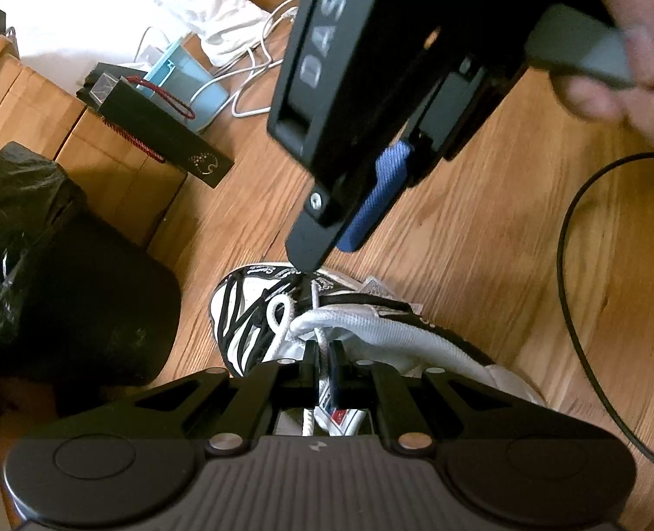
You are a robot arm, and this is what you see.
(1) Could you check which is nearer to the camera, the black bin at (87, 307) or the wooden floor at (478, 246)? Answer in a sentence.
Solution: Looking at the black bin at (87, 307) and the wooden floor at (478, 246), what sits nearer the lens is the wooden floor.
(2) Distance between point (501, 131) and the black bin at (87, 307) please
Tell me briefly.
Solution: Straight-line distance, point (501, 131) to the black bin at (87, 307): 43.7 cm.
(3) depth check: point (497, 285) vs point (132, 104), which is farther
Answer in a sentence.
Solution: Between point (497, 285) and point (132, 104), the greater distance from the camera belongs to point (132, 104).
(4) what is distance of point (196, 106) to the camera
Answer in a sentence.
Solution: The range from the camera to point (196, 106) is 55.2 cm.
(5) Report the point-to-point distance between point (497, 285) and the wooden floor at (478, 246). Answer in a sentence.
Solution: As the crow flies, point (497, 285) to the wooden floor at (478, 246) is 3.3 cm.
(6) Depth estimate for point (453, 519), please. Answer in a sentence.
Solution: Looking through the camera, point (453, 519) is about 3.4 cm away.
